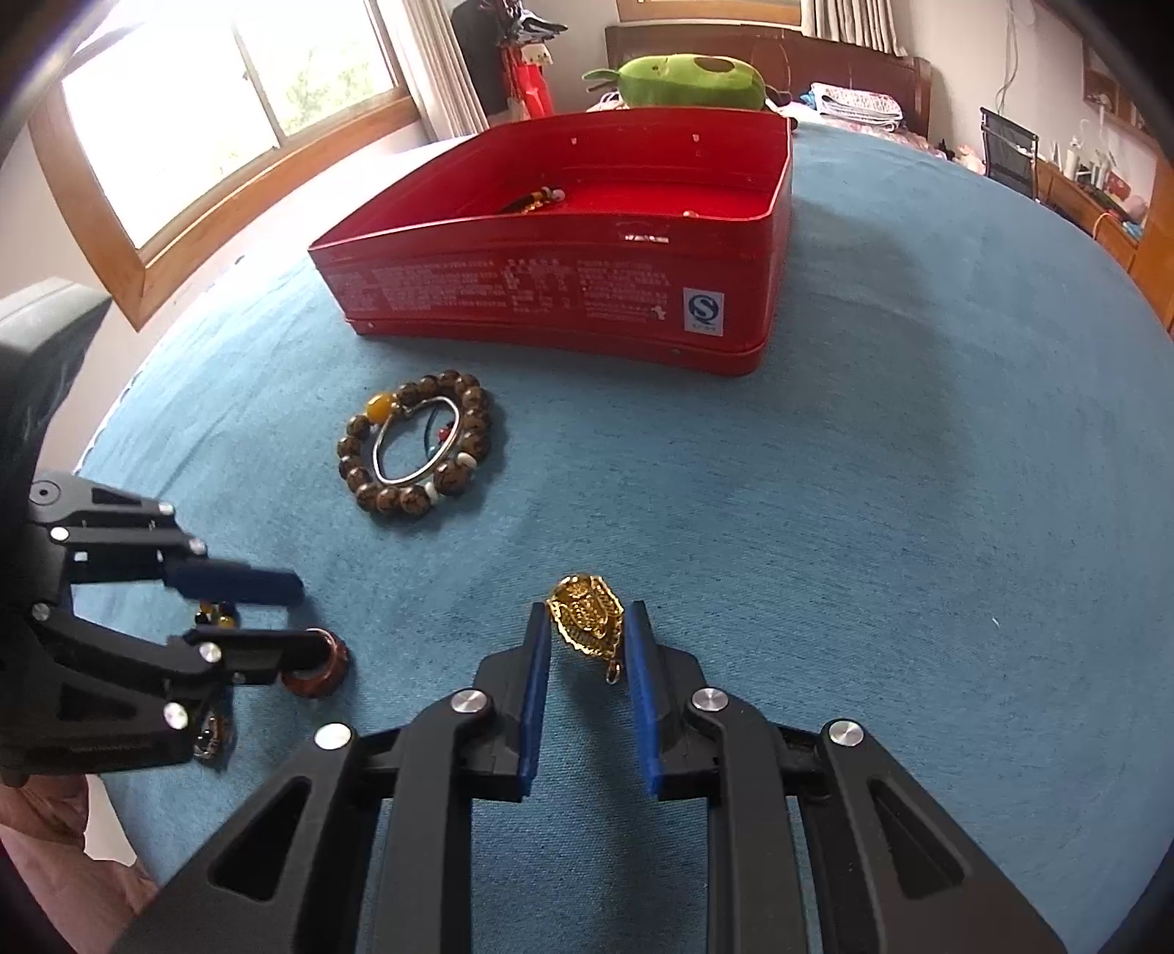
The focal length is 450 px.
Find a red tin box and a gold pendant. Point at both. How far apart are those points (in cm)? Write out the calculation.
Red tin box: at (658, 260), depth ≈ 13.9 cm
Gold pendant: at (585, 607), depth ≈ 12.7 cm
Gap in the image plane ≈ 11.6 cm
Depth gap = 13.9 - 12.7 = 1.2 cm
Straight-line distance = √(gap in the image plane² + depth gap²) = √(11.6² + 1.2²) = 11.7 cm
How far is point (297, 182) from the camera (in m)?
1.052
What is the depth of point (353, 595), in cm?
15.1
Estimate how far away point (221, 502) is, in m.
0.196
